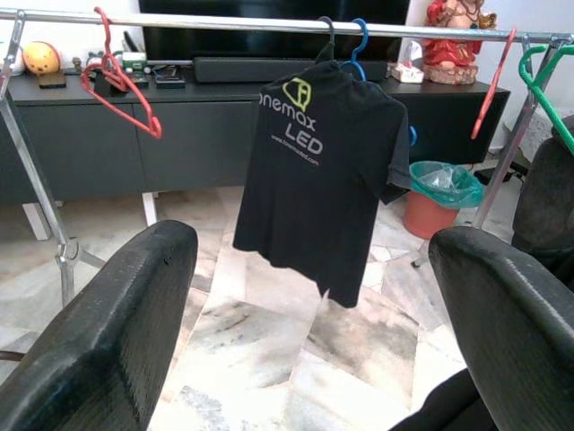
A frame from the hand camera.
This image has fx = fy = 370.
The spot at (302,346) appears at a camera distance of 100.8 centimeters.
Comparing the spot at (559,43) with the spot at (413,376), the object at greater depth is the spot at (413,376).
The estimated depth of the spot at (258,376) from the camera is 92.7 centimeters.
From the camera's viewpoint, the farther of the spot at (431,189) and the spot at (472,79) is the spot at (472,79).
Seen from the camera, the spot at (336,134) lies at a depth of 69.9 centimeters.
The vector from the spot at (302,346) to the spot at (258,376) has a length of 15.1 centimeters.
